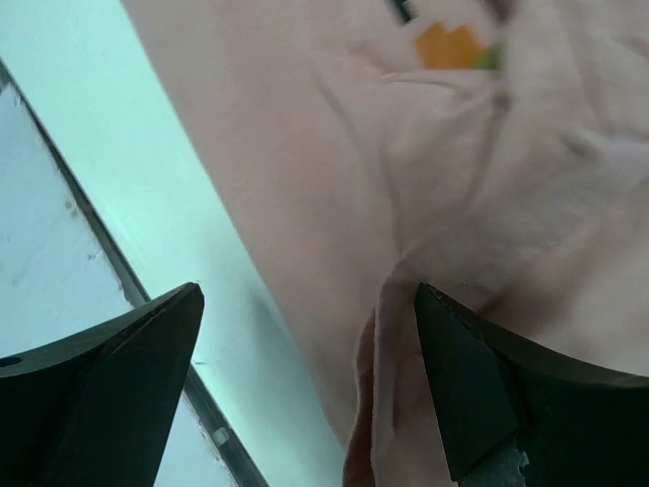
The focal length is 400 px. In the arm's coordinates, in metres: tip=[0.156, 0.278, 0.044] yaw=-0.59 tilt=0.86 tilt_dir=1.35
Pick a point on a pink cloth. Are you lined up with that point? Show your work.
Pink cloth: pixel (372, 175)
Spot straight below the gripper: (339, 279)
Error right in the image ≈ 0.015 m
Error up in the image ≈ 0.046 m
Image right, in the arm's axes = (cos(yaw), sin(yaw)) = (cos(-0.59), sin(-0.59)) = (0.831, -0.556)
Image up, in the arm's axes = (-sin(yaw), cos(yaw)) = (0.556, 0.831)
Move = error right × image right + error up × image up = 0.015 × (0.831, -0.556) + 0.046 × (0.556, 0.831) = (0.038, 0.030) m
Target = tip + move = (0.156, 0.278) + (0.038, 0.030) = (0.194, 0.308) m
Distance to move = √(0.038² + 0.030²) = 0.048 m
Lined up (within 0.02 m)? 0.048 ≥ 0.02, so no
